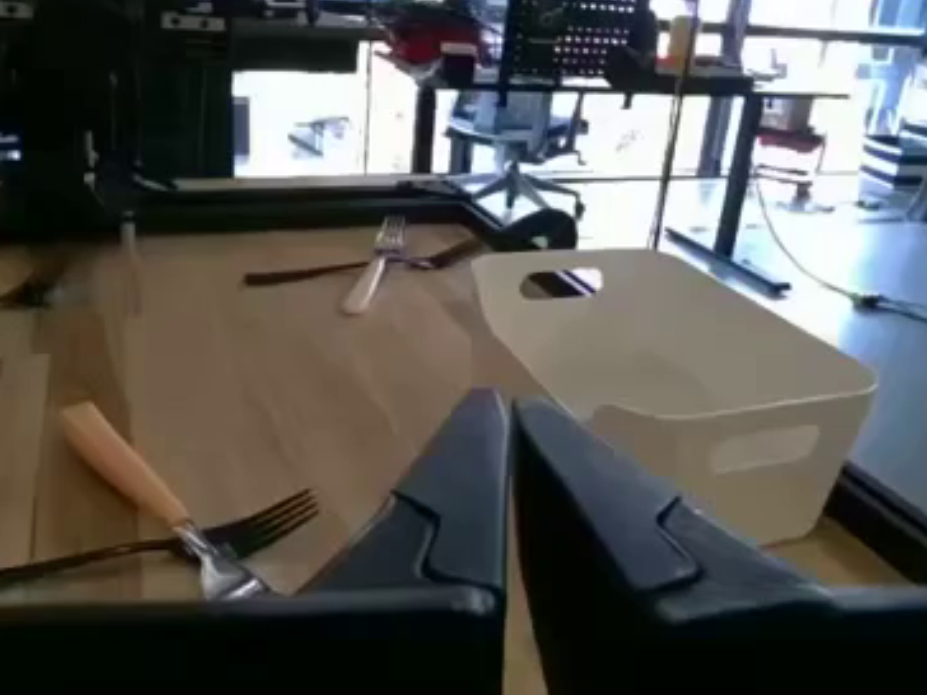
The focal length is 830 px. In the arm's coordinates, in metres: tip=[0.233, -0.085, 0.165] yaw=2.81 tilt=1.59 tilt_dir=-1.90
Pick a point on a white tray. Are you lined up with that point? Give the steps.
White tray: pixel (686, 375)
Where the gripper would land if lowered straight down: below the picture
Offset right in the picture ≈ 0.148 m
Offset up in the picture ≈ 0.348 m
Picture right, in the arm's axes = (cos(yaw), sin(yaw)) = (cos(2.81), sin(2.81)) = (-0.946, 0.326)
Picture up, in the arm's axes = (-sin(yaw), cos(yaw)) = (-0.326, -0.946)
Move = offset right × picture right + offset up × picture up = 0.148 × (-0.946, 0.326) + 0.348 × (-0.326, -0.946) = (-0.253, -0.281) m
Goal = tip + move = (0.233, -0.085) + (-0.253, -0.281) = (-0.020, -0.366) m
Distance to move = √((-0.253)² + (-0.281)²) = 0.378 m
Lined up (within 0.02 m)? 0.378 ≥ 0.02, so no
